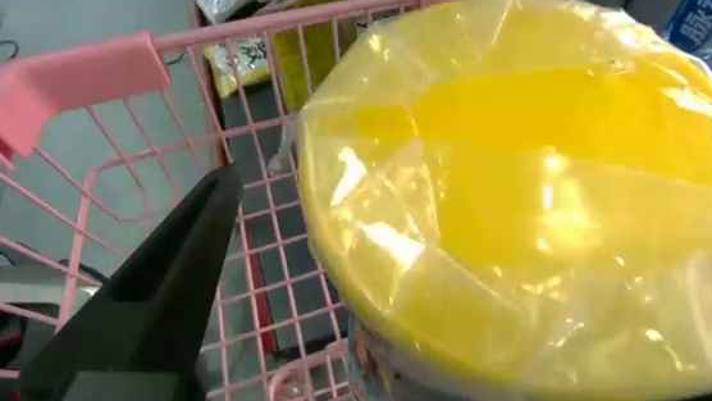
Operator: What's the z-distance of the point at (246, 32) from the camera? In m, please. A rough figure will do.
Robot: Along the camera's viewing axis, the point at (246, 32) is 0.22 m out.
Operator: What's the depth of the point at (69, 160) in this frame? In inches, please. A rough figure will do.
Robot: The point at (69, 160) lies at roughly 45 in from the camera.
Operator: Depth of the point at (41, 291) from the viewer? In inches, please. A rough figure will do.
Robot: Relative to the camera, the point at (41, 291) sits at a depth of 26 in.
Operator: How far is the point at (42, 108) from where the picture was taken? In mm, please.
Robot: Seen from the camera, the point at (42, 108) lies at a depth of 208 mm.
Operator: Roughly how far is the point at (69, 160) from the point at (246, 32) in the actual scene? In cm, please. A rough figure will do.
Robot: A string stretched from the point at (69, 160) to the point at (246, 32) would measure 117 cm.
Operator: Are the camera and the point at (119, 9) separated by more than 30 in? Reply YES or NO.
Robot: YES
